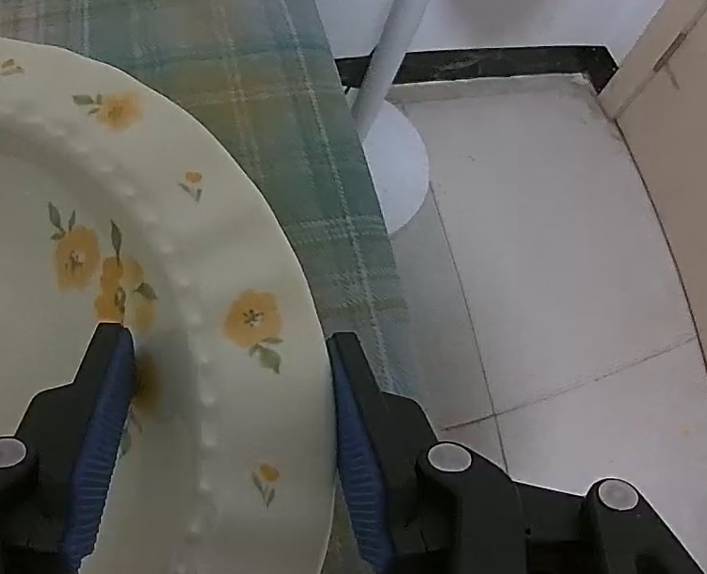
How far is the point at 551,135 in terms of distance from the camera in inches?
43.84

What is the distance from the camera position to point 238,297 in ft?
0.38

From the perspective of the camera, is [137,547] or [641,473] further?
[641,473]

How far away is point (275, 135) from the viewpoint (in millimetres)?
176

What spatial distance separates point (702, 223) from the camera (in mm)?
987

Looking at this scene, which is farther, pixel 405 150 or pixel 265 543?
pixel 405 150

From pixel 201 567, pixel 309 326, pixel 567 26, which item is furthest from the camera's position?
pixel 567 26

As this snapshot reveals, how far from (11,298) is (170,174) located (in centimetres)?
5.3

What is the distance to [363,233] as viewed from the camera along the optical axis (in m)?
0.17

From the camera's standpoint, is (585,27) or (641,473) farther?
(585,27)

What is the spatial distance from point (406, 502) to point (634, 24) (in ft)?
4.11

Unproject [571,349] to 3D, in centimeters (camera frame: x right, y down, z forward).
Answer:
(39.1, 11.9, 98.2)

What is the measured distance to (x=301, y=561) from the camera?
0.10 metres

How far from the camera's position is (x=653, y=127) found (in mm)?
1052

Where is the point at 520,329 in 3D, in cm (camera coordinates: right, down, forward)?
(28.9, 7.9, 97.6)

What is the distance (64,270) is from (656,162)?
120.5cm

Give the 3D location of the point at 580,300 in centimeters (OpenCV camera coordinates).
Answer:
(41.9, 3.6, 101.4)

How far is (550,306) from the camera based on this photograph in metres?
1.00

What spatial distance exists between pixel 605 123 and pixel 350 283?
118.6cm

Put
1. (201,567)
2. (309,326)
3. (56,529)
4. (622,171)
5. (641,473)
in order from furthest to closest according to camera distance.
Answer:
(622,171), (641,473), (309,326), (201,567), (56,529)

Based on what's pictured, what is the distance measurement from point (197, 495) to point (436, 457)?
45 mm

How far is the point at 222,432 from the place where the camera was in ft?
0.34

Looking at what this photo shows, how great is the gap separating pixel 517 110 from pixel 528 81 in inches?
3.62
